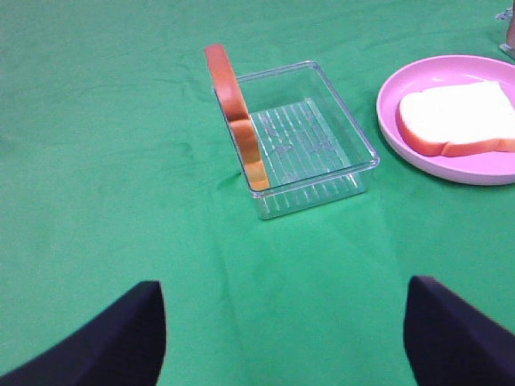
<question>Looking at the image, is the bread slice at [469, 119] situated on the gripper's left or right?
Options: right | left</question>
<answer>right</answer>
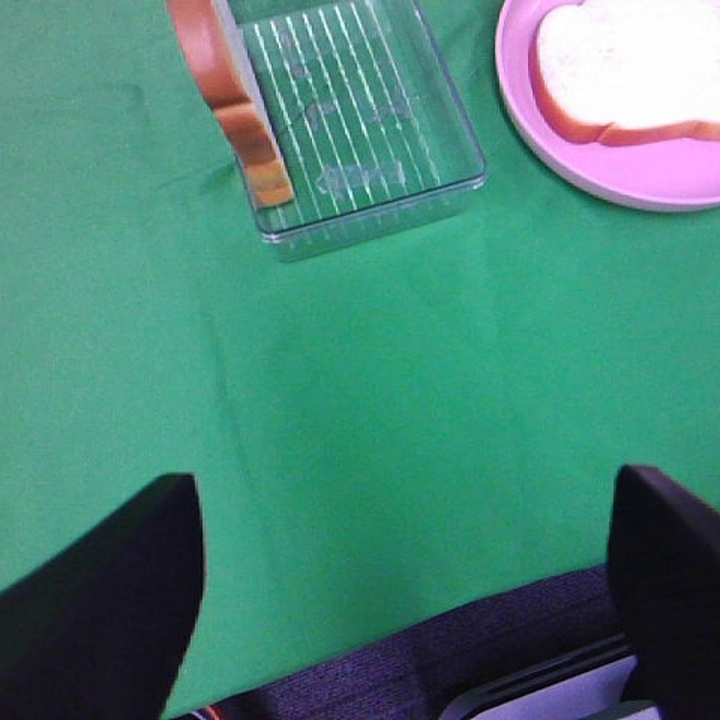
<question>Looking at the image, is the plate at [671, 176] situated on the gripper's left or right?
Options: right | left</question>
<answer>right</answer>
